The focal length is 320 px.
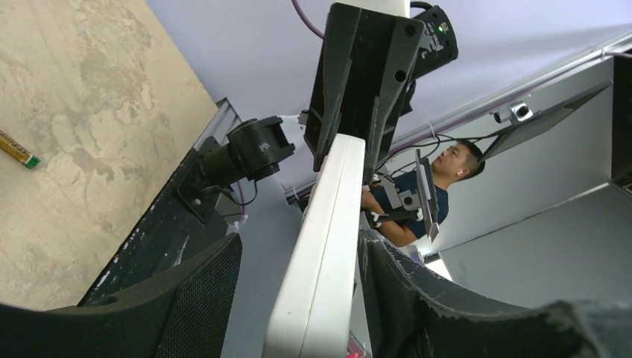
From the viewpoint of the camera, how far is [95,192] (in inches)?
12.96

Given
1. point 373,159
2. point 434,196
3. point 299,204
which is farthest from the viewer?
point 299,204

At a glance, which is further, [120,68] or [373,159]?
[120,68]

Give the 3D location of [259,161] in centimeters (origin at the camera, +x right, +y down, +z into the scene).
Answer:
(-8.9, -3.0, 46.5)

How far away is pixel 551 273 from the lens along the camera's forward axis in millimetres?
2615

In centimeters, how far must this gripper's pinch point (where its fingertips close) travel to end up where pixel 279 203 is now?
66.7

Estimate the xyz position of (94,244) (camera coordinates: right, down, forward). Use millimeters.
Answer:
(-217, 60, 304)

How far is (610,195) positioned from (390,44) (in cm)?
360.6

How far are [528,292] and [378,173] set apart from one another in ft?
8.139

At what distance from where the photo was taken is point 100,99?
0.389m

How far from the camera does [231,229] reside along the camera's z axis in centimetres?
53.7

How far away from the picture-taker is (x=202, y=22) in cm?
66.9

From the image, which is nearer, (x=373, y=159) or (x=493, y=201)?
(x=373, y=159)

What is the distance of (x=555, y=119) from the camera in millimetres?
749

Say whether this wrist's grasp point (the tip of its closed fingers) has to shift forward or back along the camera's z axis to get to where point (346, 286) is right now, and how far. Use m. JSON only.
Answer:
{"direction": "back", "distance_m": 0.064}

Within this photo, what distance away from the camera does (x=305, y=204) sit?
0.932 meters

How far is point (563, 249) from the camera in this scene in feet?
8.817

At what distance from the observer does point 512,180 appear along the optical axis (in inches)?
106.80

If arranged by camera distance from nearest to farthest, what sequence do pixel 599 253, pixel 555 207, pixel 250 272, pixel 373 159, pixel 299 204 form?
pixel 373 159 → pixel 250 272 → pixel 299 204 → pixel 599 253 → pixel 555 207

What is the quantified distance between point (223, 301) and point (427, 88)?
0.760 metres

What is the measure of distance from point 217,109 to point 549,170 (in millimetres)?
2911

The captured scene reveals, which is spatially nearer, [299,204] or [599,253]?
[299,204]

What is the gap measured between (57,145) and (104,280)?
14.1cm

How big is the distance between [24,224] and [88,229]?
0.171ft

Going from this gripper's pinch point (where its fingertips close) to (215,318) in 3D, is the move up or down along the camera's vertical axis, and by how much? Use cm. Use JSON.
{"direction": "down", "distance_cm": 2.2}

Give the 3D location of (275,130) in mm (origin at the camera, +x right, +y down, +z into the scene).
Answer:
(-70, -78, 492)

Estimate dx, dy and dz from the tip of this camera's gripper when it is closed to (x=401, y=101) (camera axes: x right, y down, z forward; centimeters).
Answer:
(6.9, -8.5, 9.6)
